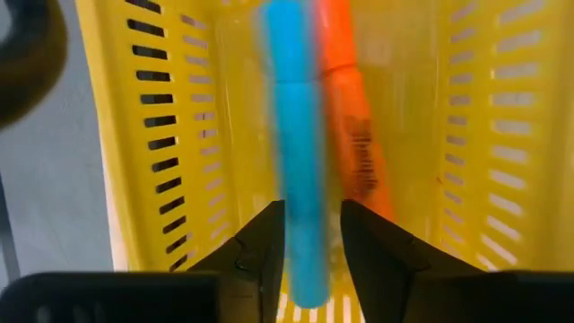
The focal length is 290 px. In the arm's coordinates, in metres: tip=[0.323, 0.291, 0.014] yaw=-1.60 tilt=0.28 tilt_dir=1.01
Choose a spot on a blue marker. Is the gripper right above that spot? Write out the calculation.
Blue marker: pixel (296, 143)
Where the gripper would land: (315, 214)
Error right in the image: about -0.005 m
Error up in the image: about 0.029 m
Image right, in the arm's axes = (cos(yaw), sin(yaw)) = (cos(-1.60), sin(-1.60)) = (-0.029, -1.000)
Image up, in the arm's axes = (-sin(yaw), cos(yaw)) = (1.000, -0.029)
Move = error right * image right + error up * image up = -0.005 * (-0.029, -1.000) + 0.029 * (1.000, -0.029) = (0.029, 0.004) m
Goal = tip + move = (0.323, 0.291) + (0.029, 0.004) = (0.352, 0.295) m
Length of the move = sqrt(0.029^2 + 0.004^2) = 0.029 m
Lined up (within 0.02 m)? 0.029 >= 0.02, so no
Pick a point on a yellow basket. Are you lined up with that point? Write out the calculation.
Yellow basket: pixel (161, 135)
Where the gripper would land: (315, 214)
Error right in the image: about -0.043 m
Error up in the image: about 0.032 m
Image right, in the arm's axes = (cos(yaw), sin(yaw)) = (cos(-1.60), sin(-1.60)) = (-0.029, -1.000)
Image up, in the arm's axes = (-sin(yaw), cos(yaw)) = (1.000, -0.029)
Move = error right * image right + error up * image up = -0.043 * (-0.029, -1.000) + 0.032 * (1.000, -0.029) = (0.033, 0.042) m
Goal = tip + move = (0.323, 0.291) + (0.033, 0.042) = (0.356, 0.333) m
Length of the move = sqrt(0.033^2 + 0.042^2) = 0.053 m
Lined up (within 0.02 m)? 0.053 >= 0.02, so no
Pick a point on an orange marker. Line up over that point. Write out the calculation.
Orange marker: pixel (345, 117)
Where the gripper would land: (315, 214)
Error right in the image: about 0.010 m
Error up in the image: about 0.036 m
Image right, in the arm's axes = (cos(yaw), sin(yaw)) = (cos(-1.60), sin(-1.60)) = (-0.029, -1.000)
Image up, in the arm's axes = (-sin(yaw), cos(yaw)) = (1.000, -0.029)
Move = error right * image right + error up * image up = 0.010 * (-0.029, -1.000) + 0.036 * (1.000, -0.029) = (0.036, -0.011) m
Goal = tip + move = (0.323, 0.291) + (0.036, -0.011) = (0.359, 0.280) m
Length of the move = sqrt(0.036^2 + (-0.011)^2) = 0.038 m
Already lined up (within 0.02 m)? 0.038 >= 0.02, so no
